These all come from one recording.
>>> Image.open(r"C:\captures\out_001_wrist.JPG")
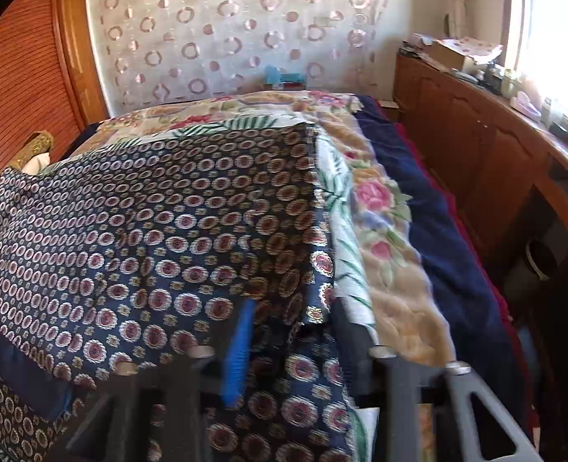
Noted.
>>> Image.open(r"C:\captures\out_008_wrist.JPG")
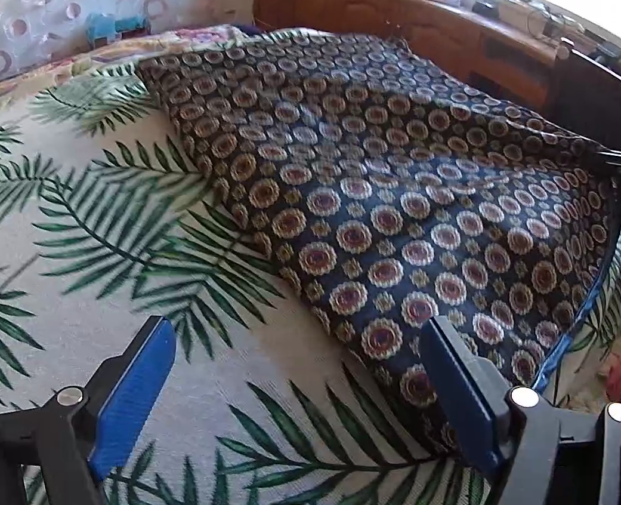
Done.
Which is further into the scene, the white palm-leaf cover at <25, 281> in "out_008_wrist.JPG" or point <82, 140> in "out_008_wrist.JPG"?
point <82, 140> in "out_008_wrist.JPG"

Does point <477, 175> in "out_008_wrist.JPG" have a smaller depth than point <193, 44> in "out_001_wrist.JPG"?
Yes

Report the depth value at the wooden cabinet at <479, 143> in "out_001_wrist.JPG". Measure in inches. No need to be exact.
38

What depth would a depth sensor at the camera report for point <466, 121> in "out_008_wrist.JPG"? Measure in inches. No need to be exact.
10

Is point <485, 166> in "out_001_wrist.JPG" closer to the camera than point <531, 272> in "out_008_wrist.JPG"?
No

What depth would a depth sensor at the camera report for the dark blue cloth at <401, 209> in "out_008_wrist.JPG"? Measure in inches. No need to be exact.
7

